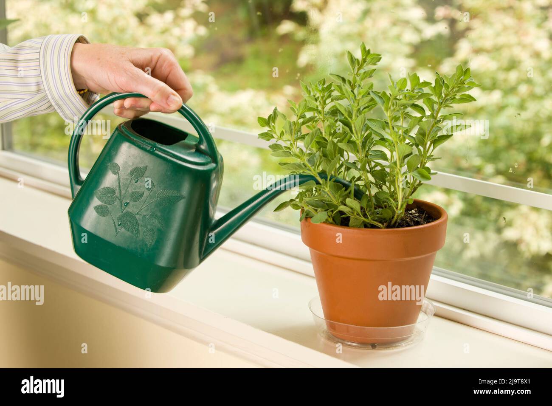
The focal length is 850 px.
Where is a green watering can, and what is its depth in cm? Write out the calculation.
Location: (154, 198)
Endpoints: (71, 205), (349, 185)
Span in the image = √((349 − 71)² + (205 − 185)²) = 279 px
Actual span ≈ 27.9 cm
Depth = focal length × actual span ÷ span in the image = 850 × 27.9 ÷ 279 = 85.0 cm
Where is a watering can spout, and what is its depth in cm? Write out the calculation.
Location: (254, 207)
Endpoints: (207, 235), (325, 173)
Span in the image = √((325 − 207)² + (235 − 173)²) = 133 px
Actual span ≈ 13.8 cm
Depth = focal length × actual span ÷ span in the image = 850 × 13.8 ÷ 133 = 88.2 cm
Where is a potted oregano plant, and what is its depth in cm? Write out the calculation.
Location: (377, 191)
Endpoints: (366, 339), (369, 50)
Span in the image = √((369 − 366)² + (339 − 50)²) = 289 px
Actual span ≈ 30.4 cm
Depth = focal length × actual span ÷ span in the image = 850 × 30.4 ÷ 289 = 89.4 cm
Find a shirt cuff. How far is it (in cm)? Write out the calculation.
Location: (63, 76)
Endpoints: (53, 35), (73, 121)
Span in the image = √((73 − 53)² + (121 − 35)²) = 88 px
Actual span ≈ 10.5 cm
Depth = focal length × actual span ÷ span in the image = 850 × 10.5 ÷ 88 = 101.4 cm
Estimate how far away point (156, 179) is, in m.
0.836
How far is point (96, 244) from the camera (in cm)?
84.5
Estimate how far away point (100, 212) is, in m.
0.843
